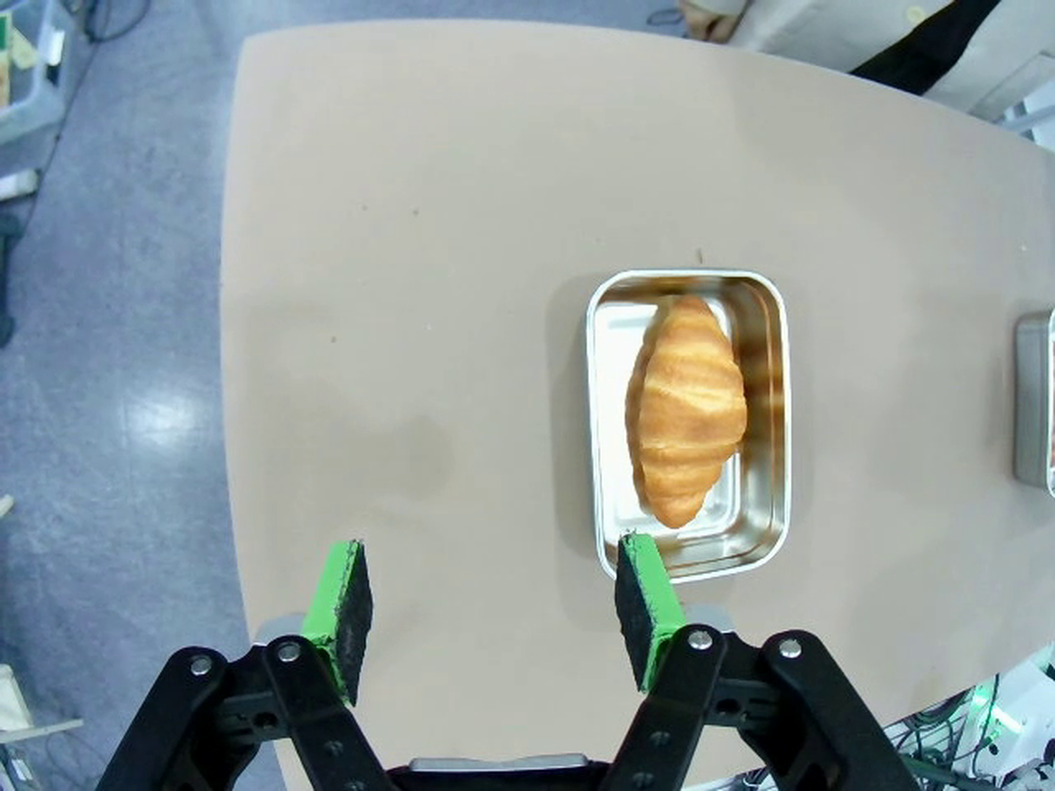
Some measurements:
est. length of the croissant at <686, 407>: 5.7 inches
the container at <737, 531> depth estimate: 15.4 inches
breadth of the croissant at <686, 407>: 3.0 inches
